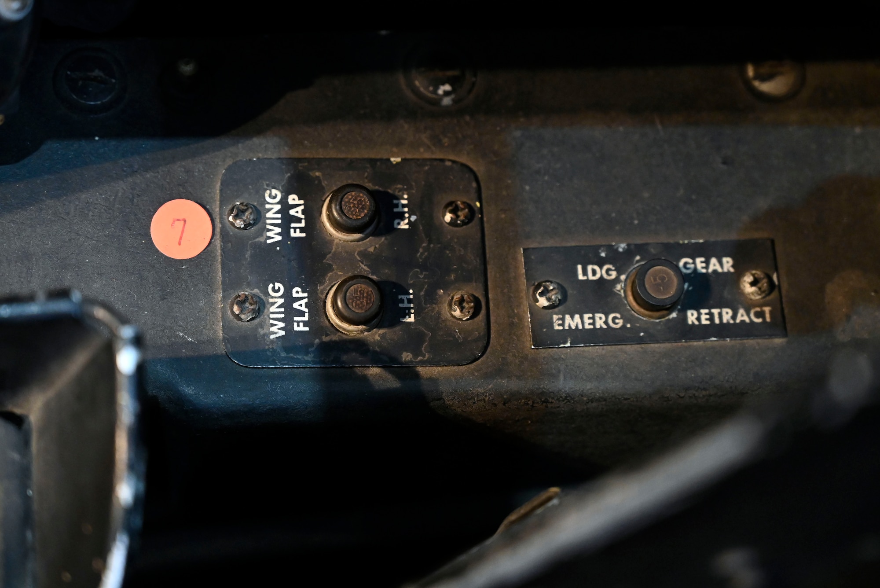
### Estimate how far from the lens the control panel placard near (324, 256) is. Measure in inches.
About 13.4 inches.

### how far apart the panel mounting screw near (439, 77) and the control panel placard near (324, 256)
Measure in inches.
About 2.6 inches.

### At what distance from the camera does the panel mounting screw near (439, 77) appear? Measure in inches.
About 14.2 inches.

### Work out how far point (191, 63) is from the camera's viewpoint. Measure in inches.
About 13.9 inches.

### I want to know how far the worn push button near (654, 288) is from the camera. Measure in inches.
About 13.4 inches.

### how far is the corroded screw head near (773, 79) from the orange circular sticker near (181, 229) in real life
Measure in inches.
About 7.3 inches.

